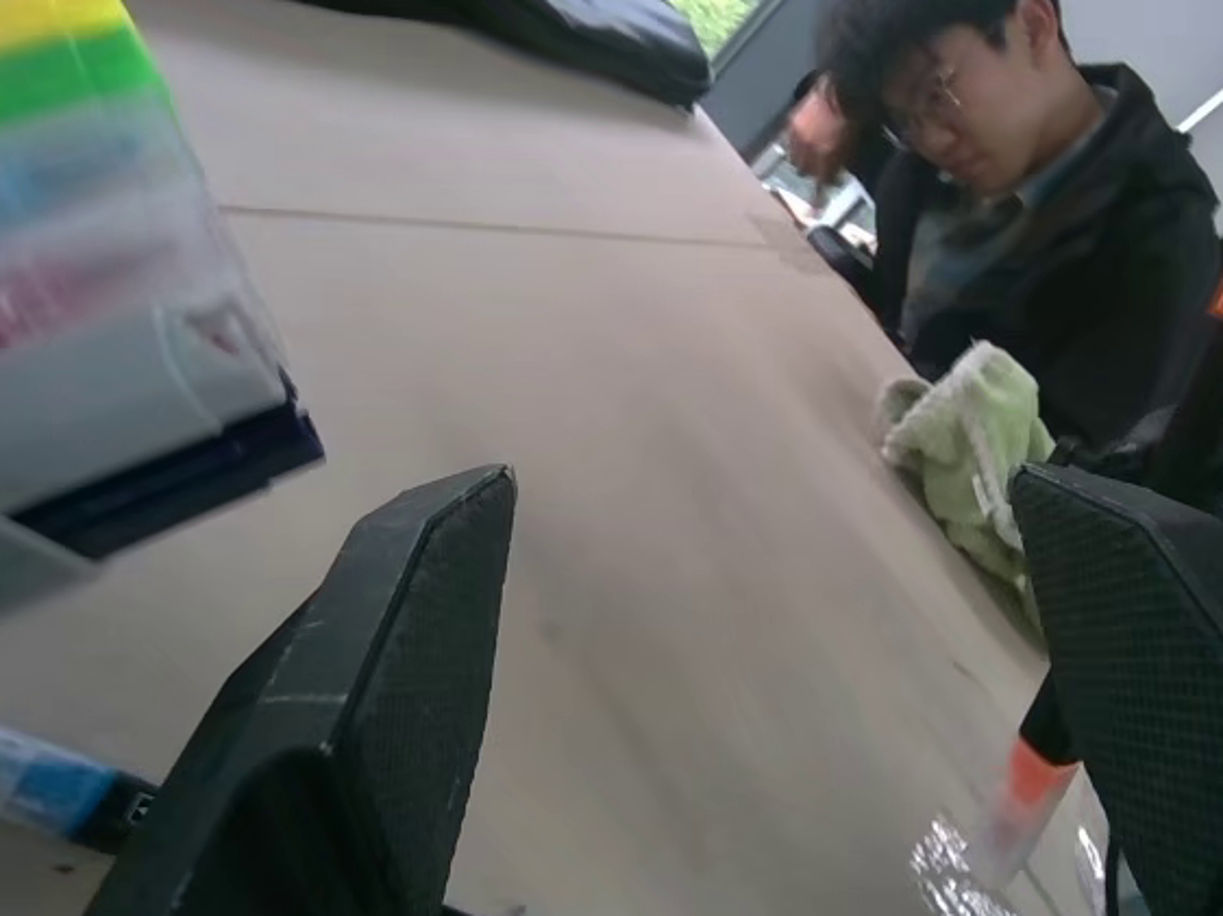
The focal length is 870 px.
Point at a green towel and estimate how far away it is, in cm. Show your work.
Position in the image: (965, 429)
Edges: (935, 517), (1045, 429)
Span in pixels = sqrt((1045 - 935)^2 + (517 - 429)^2) = 141 px
Real span: about 8.5 cm
Distance from the camera = focal length * real span / span in pixels = 870 * 8.5 / 141 = 52.4 cm
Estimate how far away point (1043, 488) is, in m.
0.097
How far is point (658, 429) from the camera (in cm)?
34.2
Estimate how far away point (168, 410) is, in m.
0.087
